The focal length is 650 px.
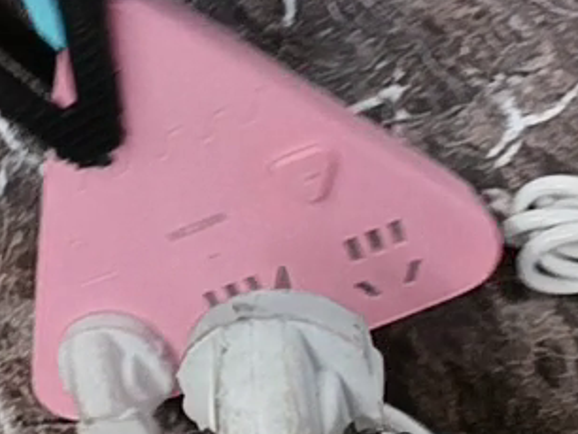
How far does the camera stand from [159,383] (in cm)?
17.7

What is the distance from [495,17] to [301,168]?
18.9cm

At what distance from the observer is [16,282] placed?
233 mm

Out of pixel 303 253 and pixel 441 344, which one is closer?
pixel 303 253

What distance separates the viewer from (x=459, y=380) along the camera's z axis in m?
0.231

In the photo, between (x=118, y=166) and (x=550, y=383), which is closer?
(x=118, y=166)

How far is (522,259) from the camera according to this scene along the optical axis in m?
0.230

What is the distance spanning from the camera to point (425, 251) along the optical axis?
0.178 meters

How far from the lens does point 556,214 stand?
22.3cm

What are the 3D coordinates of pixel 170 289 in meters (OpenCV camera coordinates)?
(-0.032, 0.020, 0.176)

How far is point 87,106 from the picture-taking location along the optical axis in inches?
5.74

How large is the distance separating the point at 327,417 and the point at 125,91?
0.096 meters

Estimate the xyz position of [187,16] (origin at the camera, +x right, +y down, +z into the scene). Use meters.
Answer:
(-0.025, -0.050, 0.154)

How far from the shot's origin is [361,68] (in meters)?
0.280

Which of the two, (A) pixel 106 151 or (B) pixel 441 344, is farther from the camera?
(B) pixel 441 344

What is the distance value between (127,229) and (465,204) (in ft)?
0.301

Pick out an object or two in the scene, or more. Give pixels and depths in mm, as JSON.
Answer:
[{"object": "white plug", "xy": [269, 385], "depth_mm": 88}]

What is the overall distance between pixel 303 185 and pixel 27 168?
14.3 centimetres
